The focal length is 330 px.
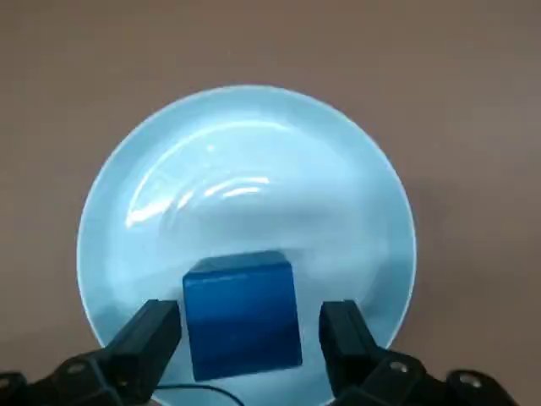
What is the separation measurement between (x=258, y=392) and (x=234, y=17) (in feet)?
0.741

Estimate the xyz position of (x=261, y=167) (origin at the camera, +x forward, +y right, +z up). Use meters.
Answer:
(0.196, -0.007, 0.023)

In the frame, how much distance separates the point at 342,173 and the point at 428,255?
77 millimetres

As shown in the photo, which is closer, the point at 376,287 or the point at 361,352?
the point at 361,352

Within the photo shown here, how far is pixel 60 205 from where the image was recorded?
19.0 centimetres

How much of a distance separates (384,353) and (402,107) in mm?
160

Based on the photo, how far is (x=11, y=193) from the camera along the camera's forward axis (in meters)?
0.188

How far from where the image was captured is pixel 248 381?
0.190m

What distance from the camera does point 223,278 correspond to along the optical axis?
0.481 ft

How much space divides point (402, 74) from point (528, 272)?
0.506ft

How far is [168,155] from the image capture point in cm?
19.0

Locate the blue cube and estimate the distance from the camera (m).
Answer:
(243, 313), 0.147 m

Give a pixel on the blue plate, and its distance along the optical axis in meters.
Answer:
(253, 168), 0.196 meters

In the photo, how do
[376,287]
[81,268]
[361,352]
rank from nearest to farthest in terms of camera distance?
[361,352]
[81,268]
[376,287]

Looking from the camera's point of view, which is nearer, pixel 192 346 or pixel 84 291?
pixel 192 346

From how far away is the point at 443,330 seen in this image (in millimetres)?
208

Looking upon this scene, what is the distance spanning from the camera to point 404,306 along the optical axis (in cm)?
18.8

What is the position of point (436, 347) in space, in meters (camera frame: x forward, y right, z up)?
(0.207, 0.105, -0.090)

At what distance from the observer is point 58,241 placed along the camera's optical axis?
7.47 inches
